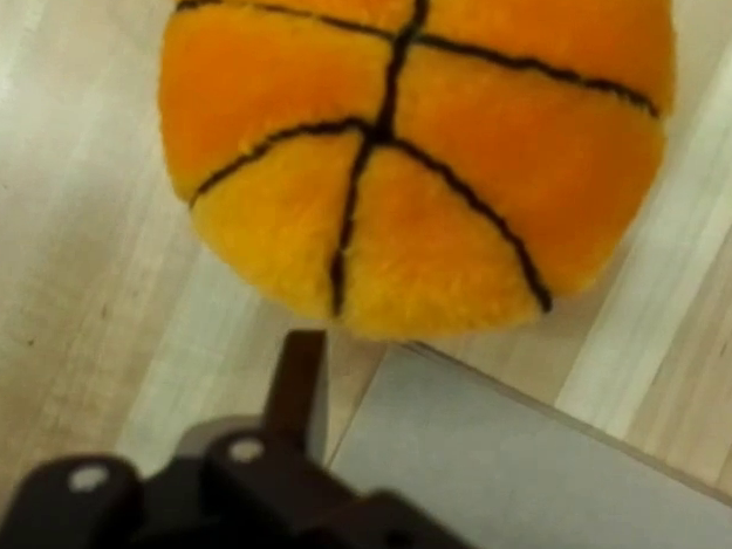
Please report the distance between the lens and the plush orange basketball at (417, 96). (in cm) That's 18.1cm.
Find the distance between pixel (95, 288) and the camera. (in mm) That's 299mm.
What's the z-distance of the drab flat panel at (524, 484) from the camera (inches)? Estimated at 11.3in.
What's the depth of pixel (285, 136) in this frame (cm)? It's 18.7cm away.
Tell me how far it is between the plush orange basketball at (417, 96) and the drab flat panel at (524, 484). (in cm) That's roughly 15.7cm.
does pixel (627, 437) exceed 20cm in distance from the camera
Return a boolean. True
